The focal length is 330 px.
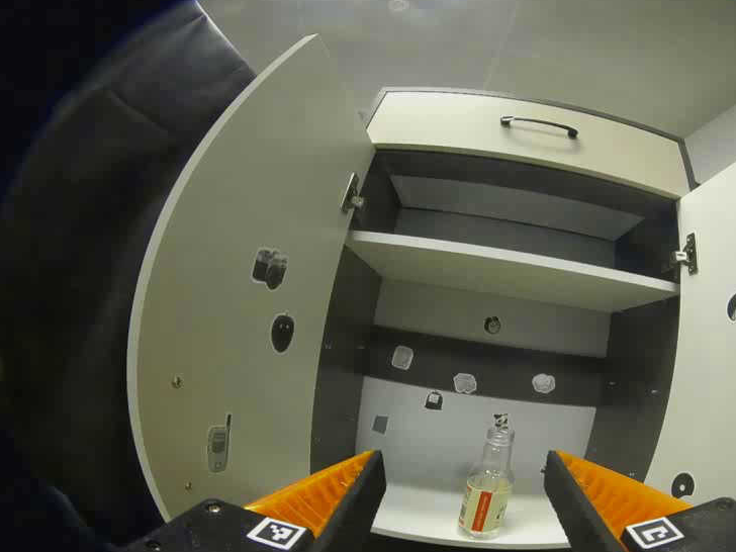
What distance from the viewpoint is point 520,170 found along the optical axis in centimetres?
41.5

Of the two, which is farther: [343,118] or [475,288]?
[475,288]

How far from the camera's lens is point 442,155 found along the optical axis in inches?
17.20

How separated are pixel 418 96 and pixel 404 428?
27.13 inches

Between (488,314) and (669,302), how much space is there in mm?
337

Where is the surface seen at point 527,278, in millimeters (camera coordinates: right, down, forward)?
(229, 1, 428)

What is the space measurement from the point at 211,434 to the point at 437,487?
0.473 metres

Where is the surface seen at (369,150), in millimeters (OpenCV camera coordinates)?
(-9, -205, 437)

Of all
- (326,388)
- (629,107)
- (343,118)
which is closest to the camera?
(343,118)

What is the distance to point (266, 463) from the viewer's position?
0.849 feet

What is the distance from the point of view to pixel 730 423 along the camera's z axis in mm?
119

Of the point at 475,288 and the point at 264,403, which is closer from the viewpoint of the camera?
the point at 264,403

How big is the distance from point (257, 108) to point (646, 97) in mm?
2010

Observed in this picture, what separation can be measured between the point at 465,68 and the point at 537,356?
177.9 cm

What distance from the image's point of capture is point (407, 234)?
0.668m

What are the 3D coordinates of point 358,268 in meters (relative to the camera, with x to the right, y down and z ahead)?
(-0.016, -0.014, 0.526)

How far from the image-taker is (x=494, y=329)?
57.0 centimetres

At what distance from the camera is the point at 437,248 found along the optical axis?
15.94 inches

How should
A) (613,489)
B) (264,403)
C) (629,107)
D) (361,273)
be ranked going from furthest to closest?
(629,107), (361,273), (264,403), (613,489)

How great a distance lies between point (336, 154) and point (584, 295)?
44.2cm

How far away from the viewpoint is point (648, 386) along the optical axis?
308mm

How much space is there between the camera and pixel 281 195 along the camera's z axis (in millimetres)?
275

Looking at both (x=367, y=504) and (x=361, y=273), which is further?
(x=361, y=273)
